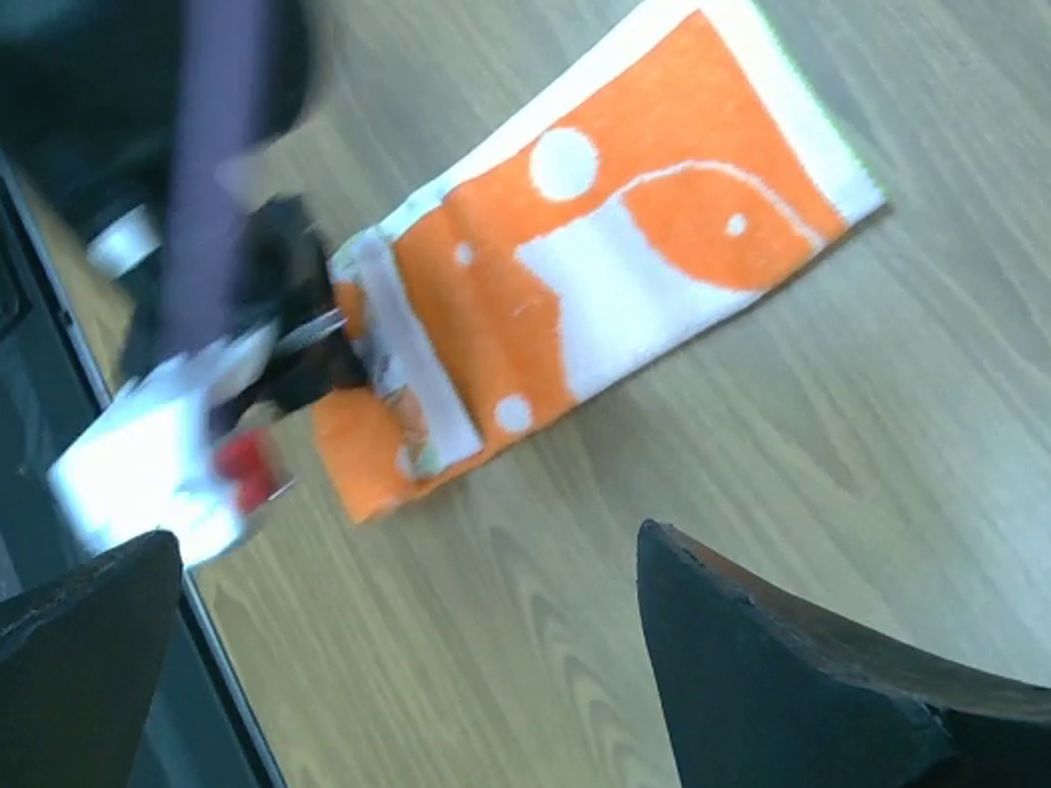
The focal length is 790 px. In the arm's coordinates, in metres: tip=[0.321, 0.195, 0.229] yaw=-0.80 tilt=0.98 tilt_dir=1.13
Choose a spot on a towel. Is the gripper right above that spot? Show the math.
Towel: pixel (676, 175)
Spot straight below the gripper: (649, 494)
Error right in the image ≈ 0.017 m
Error up in the image ≈ 0.126 m
Image right, in the arm's axes = (cos(yaw), sin(yaw)) = (cos(-0.80), sin(-0.80)) = (0.697, -0.717)
Image up, in the arm's axes = (-sin(yaw), cos(yaw)) = (0.717, 0.697)
Move = error right × image right + error up × image up = 0.017 × (0.697, -0.717) + 0.126 × (0.717, 0.697) = (0.102, 0.076) m
Goal = tip + move = (0.321, 0.195) + (0.102, 0.076) = (0.423, 0.271) m
Length of the move = √(0.102² + 0.076²) = 0.127 m
Lined up (within 0.02 m)? 0.127 ≥ 0.02, so no
